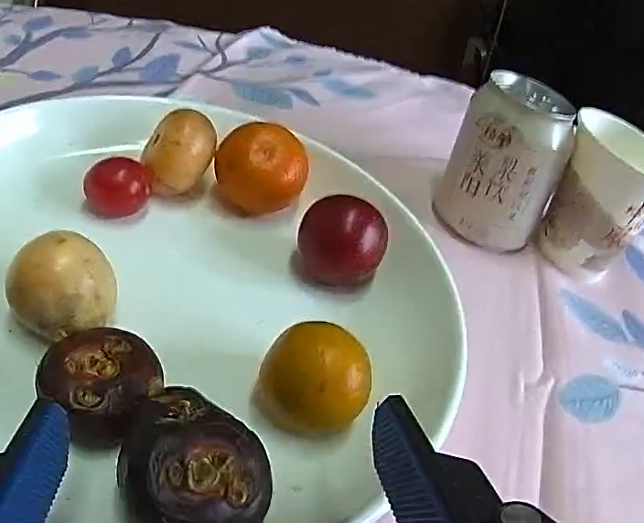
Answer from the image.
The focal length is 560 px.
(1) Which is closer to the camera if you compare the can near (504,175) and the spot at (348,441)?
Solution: the spot at (348,441)
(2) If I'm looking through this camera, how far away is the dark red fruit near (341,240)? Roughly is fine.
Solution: 236mm
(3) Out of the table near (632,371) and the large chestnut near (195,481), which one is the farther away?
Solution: the table
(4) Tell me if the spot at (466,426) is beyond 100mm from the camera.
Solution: yes
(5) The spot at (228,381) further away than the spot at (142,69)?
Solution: no
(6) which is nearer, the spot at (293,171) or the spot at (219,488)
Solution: the spot at (219,488)
